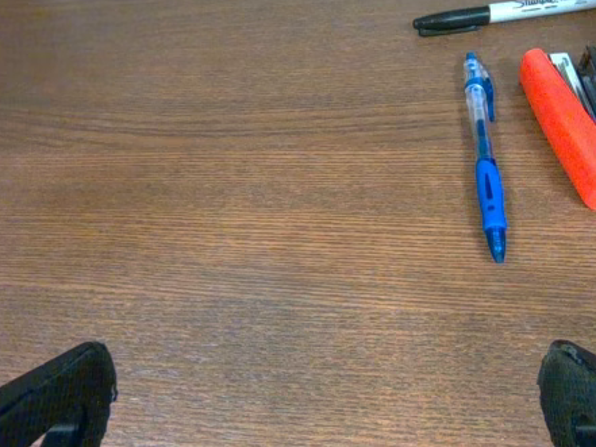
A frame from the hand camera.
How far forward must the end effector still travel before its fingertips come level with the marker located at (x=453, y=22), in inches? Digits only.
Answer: 9.9
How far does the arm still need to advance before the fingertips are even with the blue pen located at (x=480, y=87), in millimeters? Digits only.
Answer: 194
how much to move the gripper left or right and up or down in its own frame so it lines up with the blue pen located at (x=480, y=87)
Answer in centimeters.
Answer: right: 8.8 and up: 2.2
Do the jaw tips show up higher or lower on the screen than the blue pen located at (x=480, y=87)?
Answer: lower
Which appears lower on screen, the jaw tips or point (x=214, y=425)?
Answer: point (x=214, y=425)
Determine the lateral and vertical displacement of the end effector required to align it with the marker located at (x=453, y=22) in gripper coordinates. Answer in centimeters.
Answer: right: 8.2 and up: 5.5
